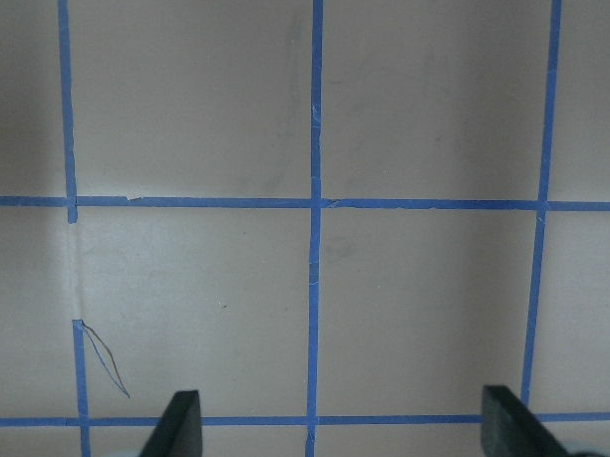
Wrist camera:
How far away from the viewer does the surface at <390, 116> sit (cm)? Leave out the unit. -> 46.8
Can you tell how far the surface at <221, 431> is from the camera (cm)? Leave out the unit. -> 51.0
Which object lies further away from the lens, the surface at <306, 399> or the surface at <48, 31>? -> surface at <306, 399>
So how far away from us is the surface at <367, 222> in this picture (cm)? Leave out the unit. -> 48.3
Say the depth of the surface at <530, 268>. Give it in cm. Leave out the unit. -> 49.8
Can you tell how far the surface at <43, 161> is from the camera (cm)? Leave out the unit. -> 45.9
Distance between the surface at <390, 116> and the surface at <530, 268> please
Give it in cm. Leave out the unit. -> 22.3
